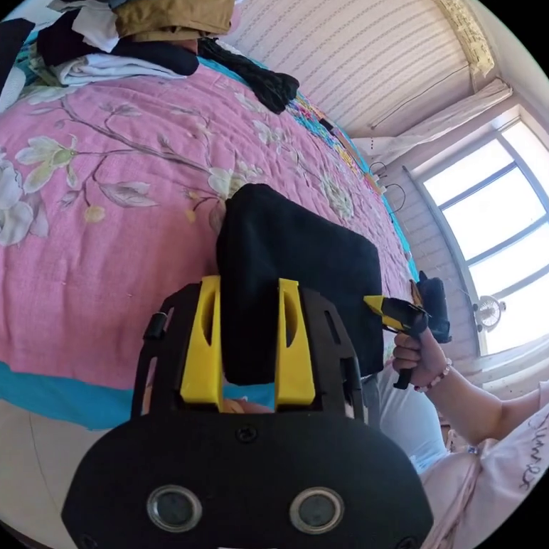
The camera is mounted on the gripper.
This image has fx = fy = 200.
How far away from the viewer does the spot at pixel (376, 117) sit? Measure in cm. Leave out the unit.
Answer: 159.8
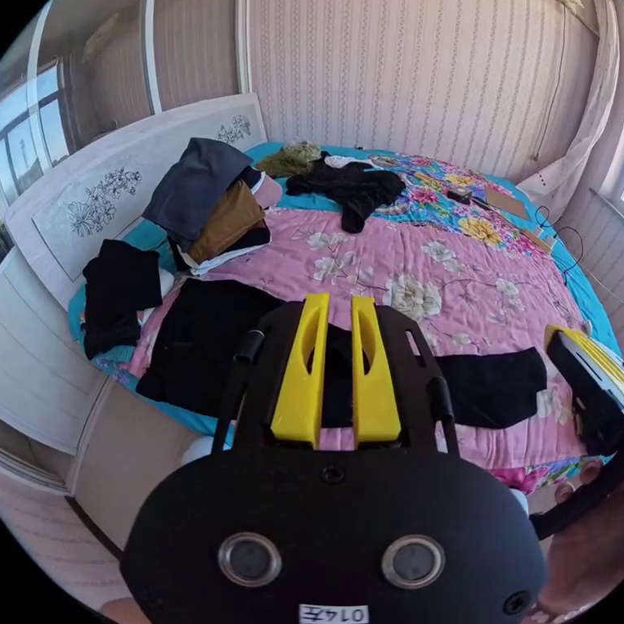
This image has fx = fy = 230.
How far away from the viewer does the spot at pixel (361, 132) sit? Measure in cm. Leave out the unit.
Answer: 152.6
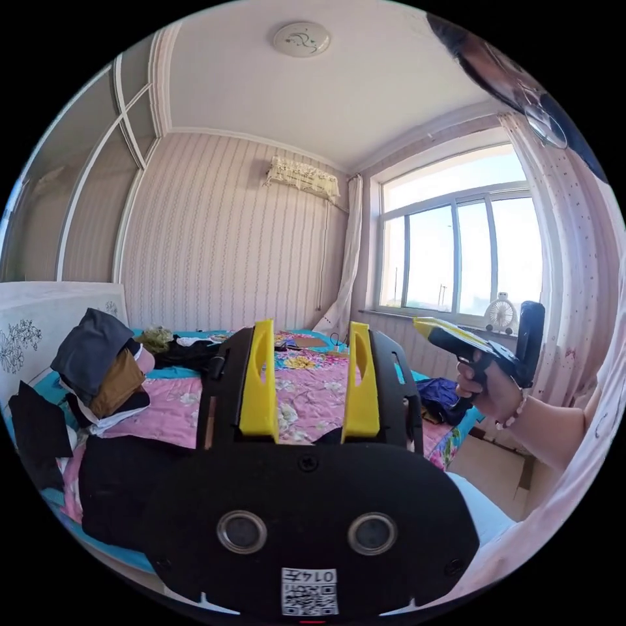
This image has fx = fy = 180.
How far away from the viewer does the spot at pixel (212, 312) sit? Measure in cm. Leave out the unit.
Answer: 191.3
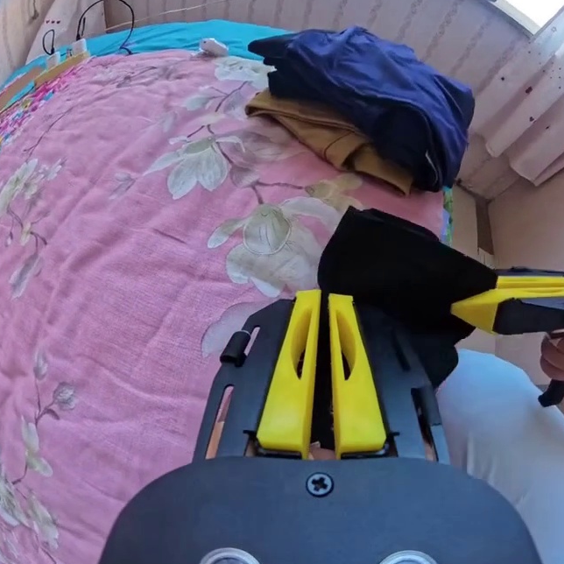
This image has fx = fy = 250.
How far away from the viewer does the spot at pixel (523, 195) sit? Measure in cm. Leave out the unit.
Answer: 81.9
